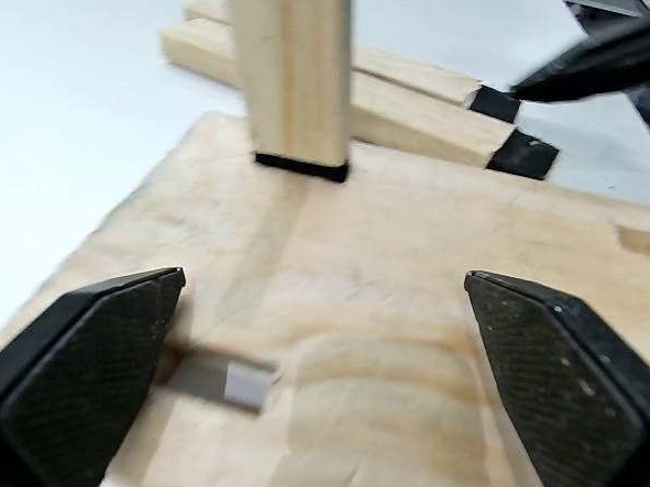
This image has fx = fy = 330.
**what's the real distance the spot at 277,356 to the spot at 505,185
Report lengths in centimeters.**
Approximately 11.3 cm

**depth of the spot at 277,356
Report lengths in centimeters.**
Approximately 8.6 cm

**From where this photo was taken, how far away is the spot at 510,339 (centimeters)?**
Approximately 7.0 cm

**How far is it from the spot at 329,428 over to the spot at 510,339 (centimeters)?**
Approximately 4.5 cm

**What is the depth value of the spot at 282,213 (centimeters)?**
Approximately 11.9 cm

**Give me the range from the camera to the spot at 25,310. Report lengths in centimeters.**
Approximately 8.9 cm

**Is the spot at 505,185 more remote from the camera than the spot at 329,428?**
Yes

**Depth reading at the spot at 395,266 (centimeters)?**
Approximately 10.7 cm

